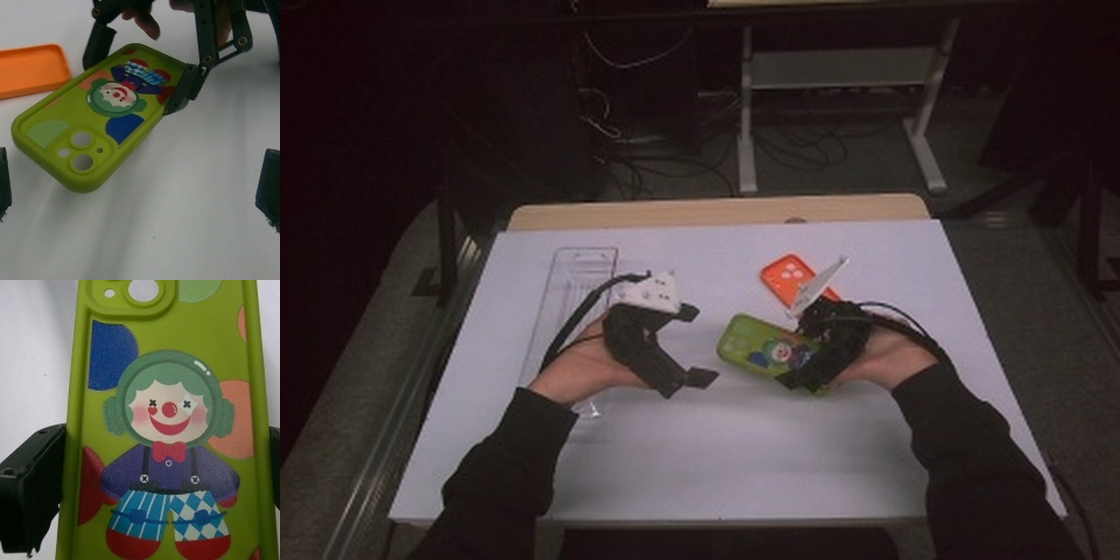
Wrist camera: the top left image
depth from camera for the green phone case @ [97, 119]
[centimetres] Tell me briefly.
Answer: The camera sees the green phone case @ [97, 119] at a depth of 17.8 centimetres.
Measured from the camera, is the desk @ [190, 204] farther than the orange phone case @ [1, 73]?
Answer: no
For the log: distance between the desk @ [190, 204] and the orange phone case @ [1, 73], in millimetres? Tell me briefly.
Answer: The distance of the desk @ [190, 204] from the orange phone case @ [1, 73] is about 253 millimetres.
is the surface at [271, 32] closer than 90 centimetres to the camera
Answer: yes
